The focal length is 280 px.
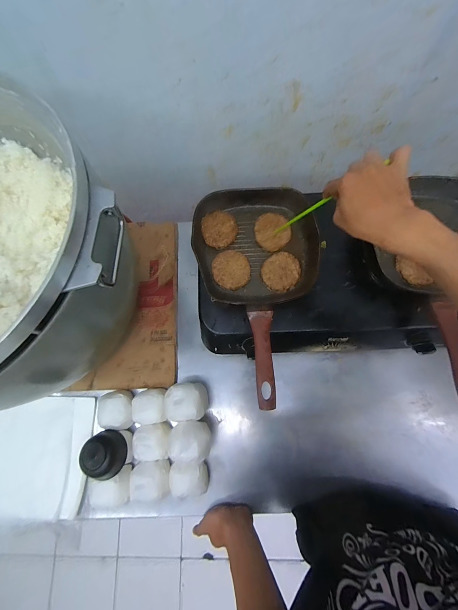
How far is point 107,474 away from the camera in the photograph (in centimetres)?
54.7

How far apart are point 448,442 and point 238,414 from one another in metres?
0.441

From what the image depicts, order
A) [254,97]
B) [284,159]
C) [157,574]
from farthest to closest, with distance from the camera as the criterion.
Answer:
1. [157,574]
2. [284,159]
3. [254,97]

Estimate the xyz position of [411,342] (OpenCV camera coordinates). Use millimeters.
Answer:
(381, 78, 578)

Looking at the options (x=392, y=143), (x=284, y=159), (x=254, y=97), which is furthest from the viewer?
(x=284, y=159)

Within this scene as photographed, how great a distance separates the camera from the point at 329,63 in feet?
1.889

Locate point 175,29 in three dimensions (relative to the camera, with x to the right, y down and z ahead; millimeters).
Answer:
(-99, -509, 510)

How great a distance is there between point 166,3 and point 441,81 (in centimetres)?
55.7

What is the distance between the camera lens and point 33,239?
1.667 feet

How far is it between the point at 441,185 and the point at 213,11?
545mm

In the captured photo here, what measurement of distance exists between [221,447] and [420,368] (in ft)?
1.647

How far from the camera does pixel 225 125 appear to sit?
2.346ft

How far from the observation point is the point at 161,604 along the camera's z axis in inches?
49.11

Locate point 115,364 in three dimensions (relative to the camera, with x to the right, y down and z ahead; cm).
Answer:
(-26.8, 14.0, 65.3)

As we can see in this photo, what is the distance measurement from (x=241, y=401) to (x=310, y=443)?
0.177 meters

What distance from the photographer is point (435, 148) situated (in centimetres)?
67.2

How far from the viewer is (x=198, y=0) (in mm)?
474

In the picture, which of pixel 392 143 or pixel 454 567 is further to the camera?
pixel 392 143

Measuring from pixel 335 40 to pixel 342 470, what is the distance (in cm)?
87.0

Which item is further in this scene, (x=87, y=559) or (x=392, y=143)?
(x=87, y=559)

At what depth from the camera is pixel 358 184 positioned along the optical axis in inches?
13.94

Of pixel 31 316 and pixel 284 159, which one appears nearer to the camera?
pixel 31 316

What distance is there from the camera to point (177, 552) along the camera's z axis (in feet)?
4.185
